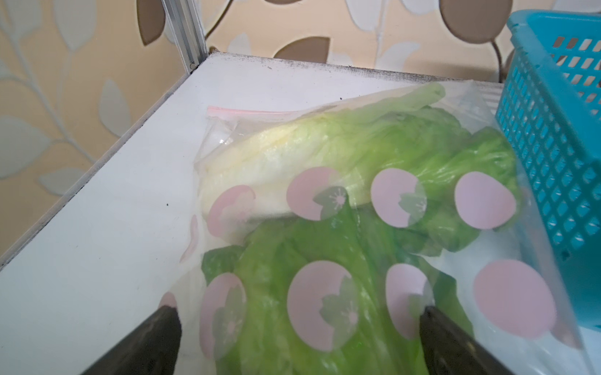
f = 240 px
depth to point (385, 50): 37 centimetres
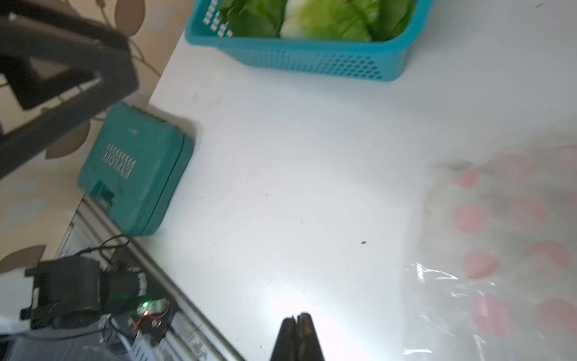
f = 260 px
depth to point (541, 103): 26 centimetres
